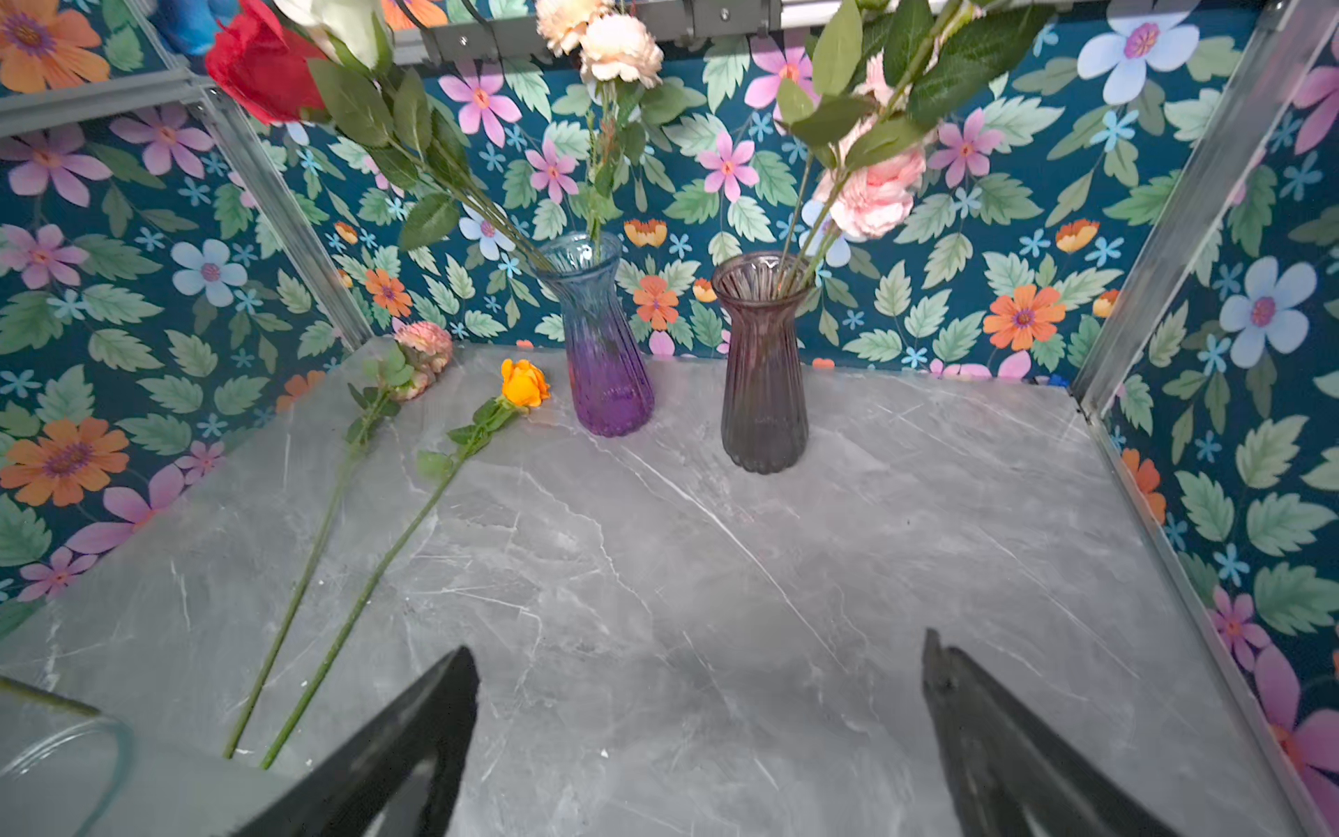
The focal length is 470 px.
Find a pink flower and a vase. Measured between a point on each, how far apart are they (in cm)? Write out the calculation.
Pink flower: at (476, 91), depth: about 58.9 cm
Vase: at (764, 420), depth: about 50.2 cm
Gap across the image: about 52.0 cm
Depth gap = 58.9 - 50.2 = 8.7 cm
Straight-line distance = sqrt(gap across the image^2 + depth gap^2) = sqrt(52.0^2 + 8.7^2) = 52.7 cm
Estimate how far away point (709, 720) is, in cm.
37.2
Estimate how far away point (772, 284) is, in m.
0.43
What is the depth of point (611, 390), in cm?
57.1
